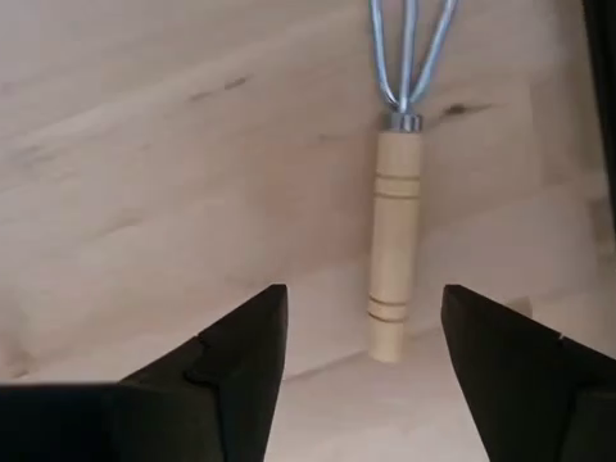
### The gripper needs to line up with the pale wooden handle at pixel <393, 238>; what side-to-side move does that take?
1.4 cm right

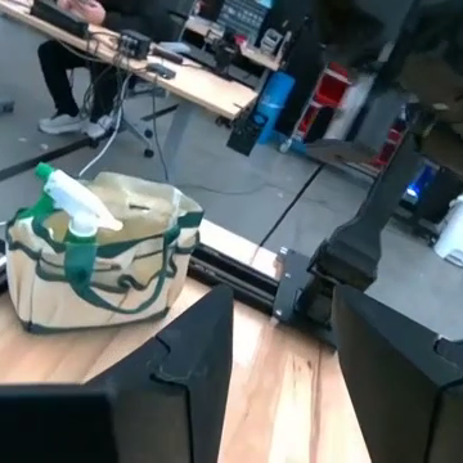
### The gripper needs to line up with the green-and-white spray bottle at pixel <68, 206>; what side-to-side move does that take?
18.3 cm left

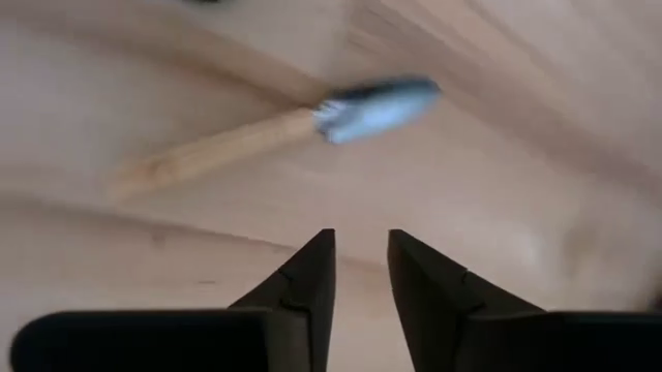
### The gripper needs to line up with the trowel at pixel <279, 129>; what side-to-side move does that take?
3.6 cm left

